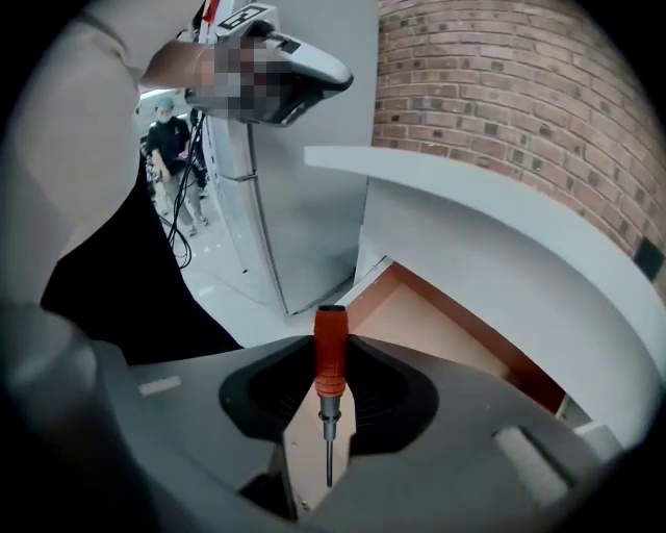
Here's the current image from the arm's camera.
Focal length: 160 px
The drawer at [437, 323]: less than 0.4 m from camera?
Yep.
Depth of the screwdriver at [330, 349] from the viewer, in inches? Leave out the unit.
3.8
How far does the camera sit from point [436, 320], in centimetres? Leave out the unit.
21.5
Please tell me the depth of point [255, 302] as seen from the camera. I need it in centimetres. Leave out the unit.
88.9
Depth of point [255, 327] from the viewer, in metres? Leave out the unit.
0.795
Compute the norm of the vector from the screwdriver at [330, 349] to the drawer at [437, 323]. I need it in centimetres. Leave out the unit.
20.4
